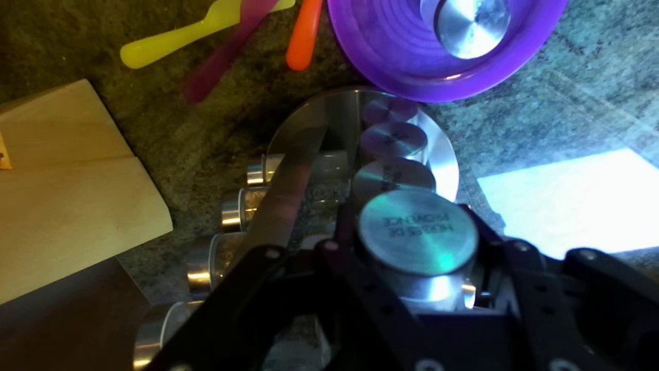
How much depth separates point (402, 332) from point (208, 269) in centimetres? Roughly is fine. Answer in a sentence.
The front-to-back separation from point (402, 332) back to point (208, 269) is 14 cm.
